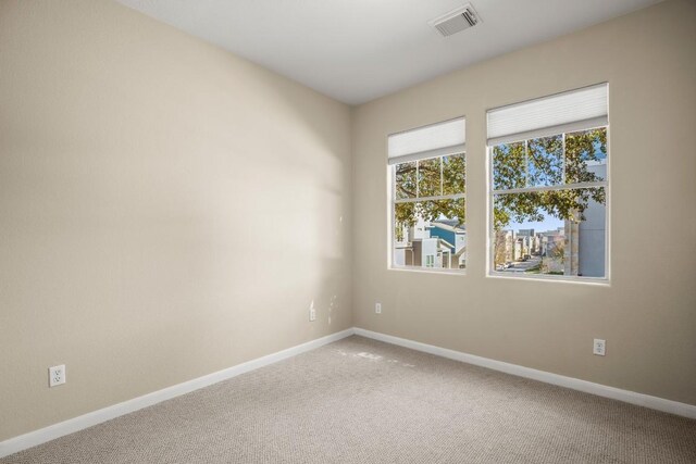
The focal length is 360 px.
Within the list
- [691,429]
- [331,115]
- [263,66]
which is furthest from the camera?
[331,115]

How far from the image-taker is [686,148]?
7.91 ft

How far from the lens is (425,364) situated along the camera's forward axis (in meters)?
3.39

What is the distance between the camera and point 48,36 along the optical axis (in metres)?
2.20

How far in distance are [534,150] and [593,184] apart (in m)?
0.55

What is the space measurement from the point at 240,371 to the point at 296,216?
5.09 feet

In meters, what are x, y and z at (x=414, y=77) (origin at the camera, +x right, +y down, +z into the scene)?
(0.67, -1.56, 3.64)

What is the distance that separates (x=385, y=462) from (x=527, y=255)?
2.12 m

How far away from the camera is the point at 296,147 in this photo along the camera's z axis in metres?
3.75

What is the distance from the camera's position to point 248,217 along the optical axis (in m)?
3.29

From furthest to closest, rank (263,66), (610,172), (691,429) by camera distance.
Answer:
(263,66) > (610,172) > (691,429)

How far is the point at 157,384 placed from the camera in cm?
267

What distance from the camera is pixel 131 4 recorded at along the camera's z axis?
98.8 inches

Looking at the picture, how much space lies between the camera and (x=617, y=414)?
96.5 inches

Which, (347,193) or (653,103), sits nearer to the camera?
(653,103)

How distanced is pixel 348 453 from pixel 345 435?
0.63 feet

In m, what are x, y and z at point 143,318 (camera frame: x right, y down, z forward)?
(-1.48, 0.63, 2.60)

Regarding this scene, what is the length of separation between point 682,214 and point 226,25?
3515mm

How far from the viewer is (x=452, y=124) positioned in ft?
11.8

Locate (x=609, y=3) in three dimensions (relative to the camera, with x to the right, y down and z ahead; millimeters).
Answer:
(1810, -1580, 2496)

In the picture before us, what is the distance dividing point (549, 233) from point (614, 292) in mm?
646

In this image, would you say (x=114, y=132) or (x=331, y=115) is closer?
(x=114, y=132)

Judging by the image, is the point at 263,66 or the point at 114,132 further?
the point at 263,66
